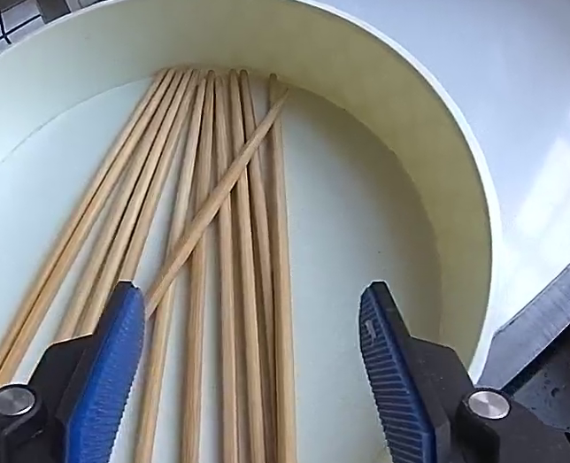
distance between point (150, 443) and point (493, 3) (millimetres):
375
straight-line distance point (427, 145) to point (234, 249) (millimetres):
103
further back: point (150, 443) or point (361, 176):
point (361, 176)
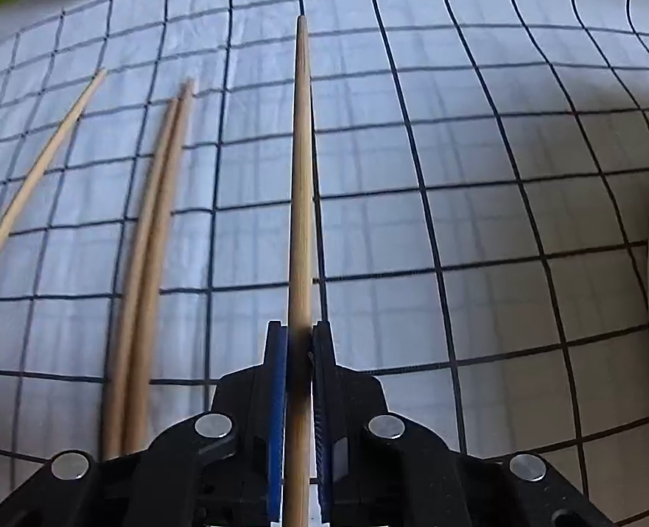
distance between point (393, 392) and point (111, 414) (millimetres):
110
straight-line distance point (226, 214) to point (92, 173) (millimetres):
86
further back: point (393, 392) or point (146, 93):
point (146, 93)
